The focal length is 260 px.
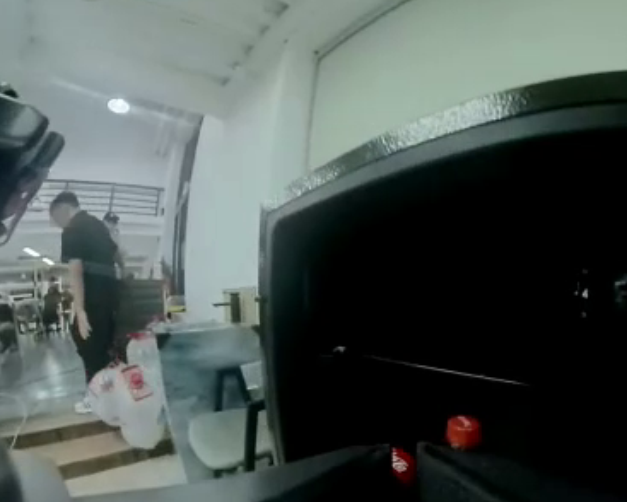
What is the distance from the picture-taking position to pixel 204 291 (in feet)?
7.931

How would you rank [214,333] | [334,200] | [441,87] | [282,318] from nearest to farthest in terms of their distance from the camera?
[334,200], [282,318], [441,87], [214,333]

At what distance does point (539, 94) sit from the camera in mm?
86

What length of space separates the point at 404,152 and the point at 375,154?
0.025 meters

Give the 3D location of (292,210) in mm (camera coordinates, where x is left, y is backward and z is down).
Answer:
(19, -251, -37)

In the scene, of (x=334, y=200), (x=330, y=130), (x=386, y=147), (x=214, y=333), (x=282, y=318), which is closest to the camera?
(x=386, y=147)

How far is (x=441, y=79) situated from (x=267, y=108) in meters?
1.098

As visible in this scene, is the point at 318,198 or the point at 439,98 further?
the point at 439,98

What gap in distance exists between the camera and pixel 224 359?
46.79 inches

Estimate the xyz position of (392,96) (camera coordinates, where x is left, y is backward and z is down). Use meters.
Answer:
(-0.303, -1.108, -0.714)

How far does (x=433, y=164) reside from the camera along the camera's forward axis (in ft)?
0.442

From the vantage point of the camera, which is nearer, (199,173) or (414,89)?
(414,89)

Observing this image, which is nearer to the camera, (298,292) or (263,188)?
(298,292)

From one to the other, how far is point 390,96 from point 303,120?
0.631 metres

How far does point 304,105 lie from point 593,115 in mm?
1781

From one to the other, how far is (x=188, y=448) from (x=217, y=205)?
5.690ft

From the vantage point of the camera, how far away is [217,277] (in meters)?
2.079

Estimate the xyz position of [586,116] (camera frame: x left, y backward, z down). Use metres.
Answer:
(-0.104, -0.068, -0.067)

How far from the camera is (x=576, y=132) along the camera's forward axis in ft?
0.241

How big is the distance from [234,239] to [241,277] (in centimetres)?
28.4

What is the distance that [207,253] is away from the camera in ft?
7.807

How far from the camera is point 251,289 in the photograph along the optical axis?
1.497 metres

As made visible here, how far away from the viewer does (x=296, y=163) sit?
5.114 feet
